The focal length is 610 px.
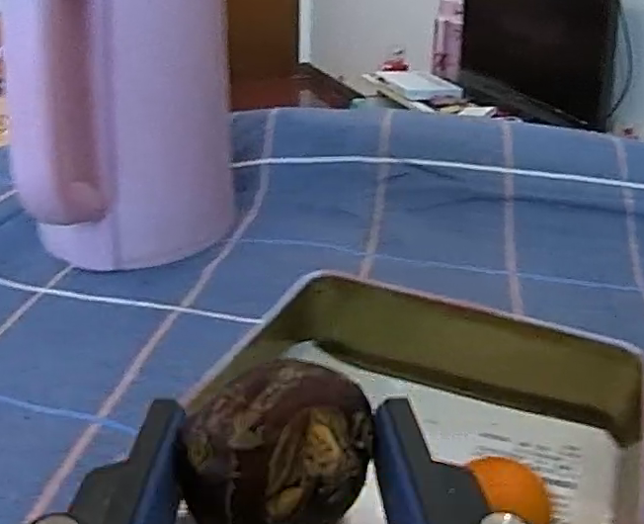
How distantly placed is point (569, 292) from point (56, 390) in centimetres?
28.8

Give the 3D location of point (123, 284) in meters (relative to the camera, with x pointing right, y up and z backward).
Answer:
(-0.115, -0.013, -0.340)

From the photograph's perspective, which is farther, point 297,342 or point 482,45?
point 482,45

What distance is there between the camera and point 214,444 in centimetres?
10.1

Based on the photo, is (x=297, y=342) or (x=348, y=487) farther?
(x=297, y=342)

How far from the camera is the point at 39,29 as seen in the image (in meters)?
0.24

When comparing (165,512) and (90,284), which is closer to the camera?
(165,512)

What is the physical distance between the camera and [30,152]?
260 mm

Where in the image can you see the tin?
[633,408]

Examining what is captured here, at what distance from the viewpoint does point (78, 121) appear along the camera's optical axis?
11.85 inches

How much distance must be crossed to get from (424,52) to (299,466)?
2.87 m

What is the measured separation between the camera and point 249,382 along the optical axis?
0.11 m

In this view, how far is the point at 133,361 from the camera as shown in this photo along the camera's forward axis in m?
0.27

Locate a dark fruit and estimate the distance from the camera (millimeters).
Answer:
[278,453], 99 millimeters

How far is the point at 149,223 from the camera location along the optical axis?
0.35m

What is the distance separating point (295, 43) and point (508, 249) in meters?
4.27

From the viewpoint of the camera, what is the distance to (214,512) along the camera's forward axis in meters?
0.10

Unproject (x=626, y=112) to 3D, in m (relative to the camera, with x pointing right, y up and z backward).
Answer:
(0.907, 0.438, -1.590)

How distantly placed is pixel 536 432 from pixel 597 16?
5.127 feet
